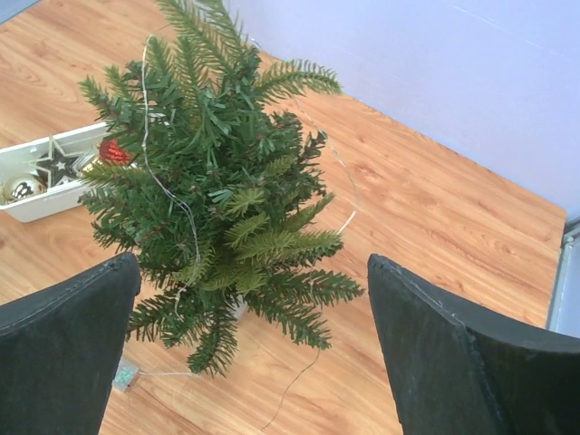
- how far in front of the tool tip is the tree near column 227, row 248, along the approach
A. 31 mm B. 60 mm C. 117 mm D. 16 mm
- B
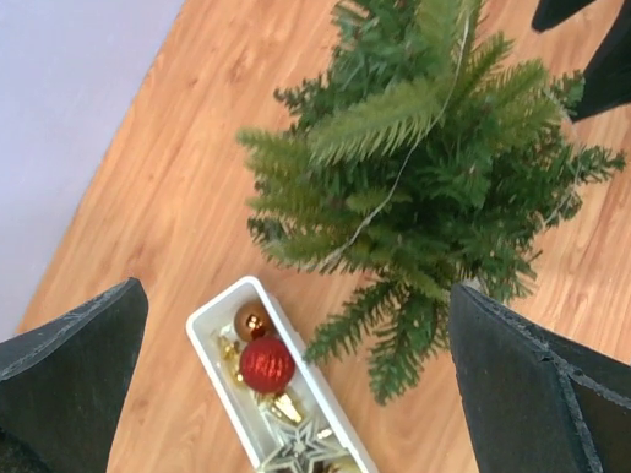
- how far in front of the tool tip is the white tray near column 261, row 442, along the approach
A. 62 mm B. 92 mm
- B
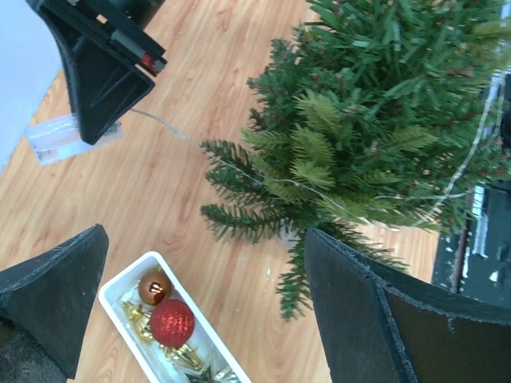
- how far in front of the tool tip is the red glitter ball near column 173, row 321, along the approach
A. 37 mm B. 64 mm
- B
